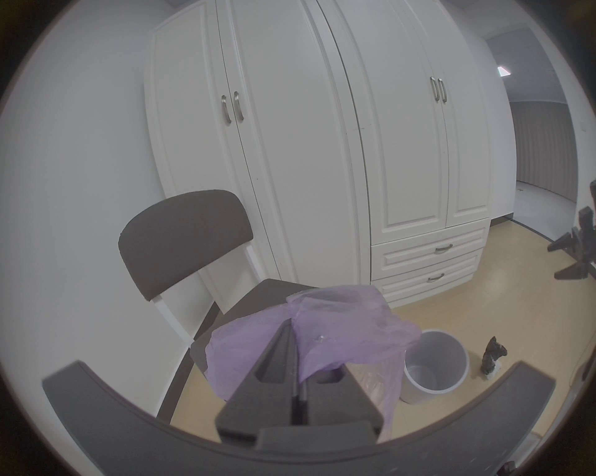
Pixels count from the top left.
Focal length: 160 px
In terms of depth, which comes first from the camera: the spot at pixel 349,216 or the spot at pixel 359,147? Answer in a sentence.
=> The spot at pixel 359,147 is closest.
how far away is the spot at pixel 203,195 from the camera in this shot
Give it in centimeters. Answer in a sentence.
=> It's 42.1 centimeters away.
I'd like the distance from the camera to the spot at pixel 266,286. Give it in centimeters. Tell me briefly.
=> 54.9 centimeters, roughly.
Find the distance between the spot at pixel 306,105 and the camera. Give it in centimeters. Tell me briefly.
=> Looks like 43.0 centimeters.
